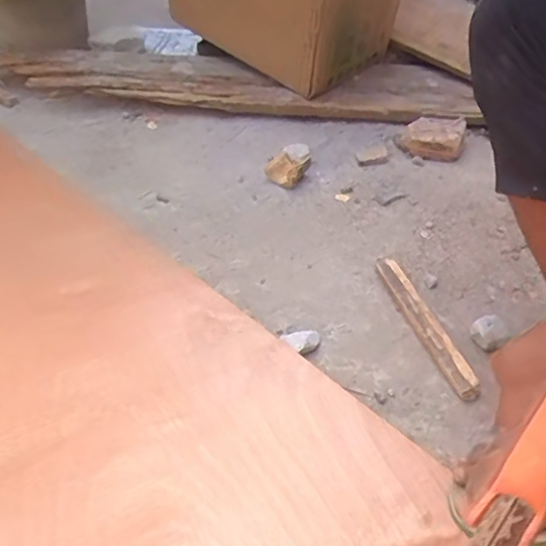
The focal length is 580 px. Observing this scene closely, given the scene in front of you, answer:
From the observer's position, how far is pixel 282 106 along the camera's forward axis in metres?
1.176

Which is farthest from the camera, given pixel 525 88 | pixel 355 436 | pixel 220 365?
pixel 220 365

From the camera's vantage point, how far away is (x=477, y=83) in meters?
0.526

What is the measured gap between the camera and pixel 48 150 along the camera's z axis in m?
1.152

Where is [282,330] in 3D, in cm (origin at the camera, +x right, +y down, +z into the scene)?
(1.2, 7.6, 78.0)

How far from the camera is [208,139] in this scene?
1.160m

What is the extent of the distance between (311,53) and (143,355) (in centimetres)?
67.6

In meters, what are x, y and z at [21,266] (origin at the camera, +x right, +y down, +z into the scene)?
(-0.360, -0.009, 0.833)

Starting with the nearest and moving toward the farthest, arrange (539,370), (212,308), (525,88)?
(539,370), (525,88), (212,308)

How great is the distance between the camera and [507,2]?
48.4 centimetres

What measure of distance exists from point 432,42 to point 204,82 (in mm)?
500

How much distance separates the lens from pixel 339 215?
3.140 feet

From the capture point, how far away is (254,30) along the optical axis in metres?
1.391

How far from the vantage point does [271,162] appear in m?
1.049

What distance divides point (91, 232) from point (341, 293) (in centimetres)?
40.7

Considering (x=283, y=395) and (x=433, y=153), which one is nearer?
(x=283, y=395)

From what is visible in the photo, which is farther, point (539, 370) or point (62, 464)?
point (62, 464)

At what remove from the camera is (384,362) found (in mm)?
736

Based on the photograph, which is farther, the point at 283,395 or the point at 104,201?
the point at 104,201

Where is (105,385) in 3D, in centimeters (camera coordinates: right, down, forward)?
(-19.0, 12.8, 66.1)

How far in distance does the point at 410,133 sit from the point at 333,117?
193 millimetres

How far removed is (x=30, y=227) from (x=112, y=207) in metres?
0.144

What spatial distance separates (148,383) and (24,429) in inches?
5.46
